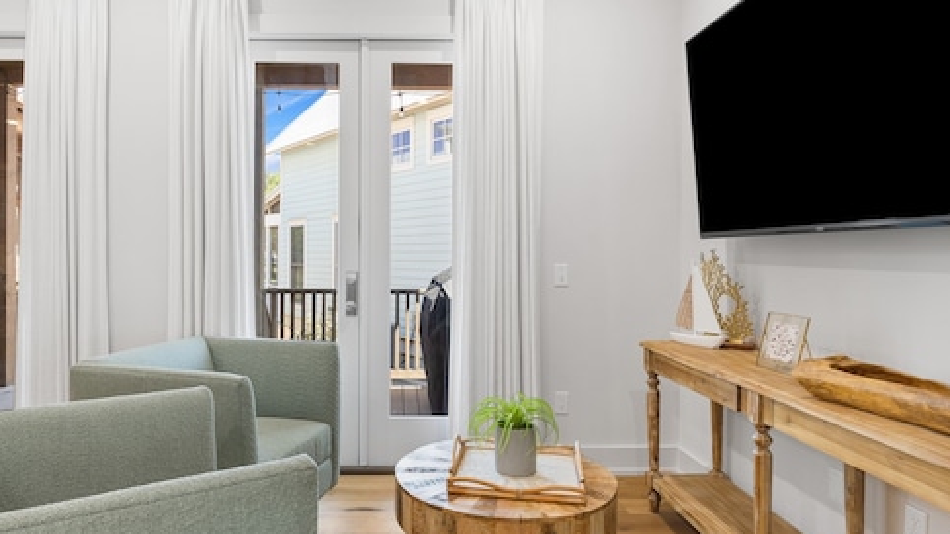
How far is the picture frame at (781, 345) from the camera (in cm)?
218.9
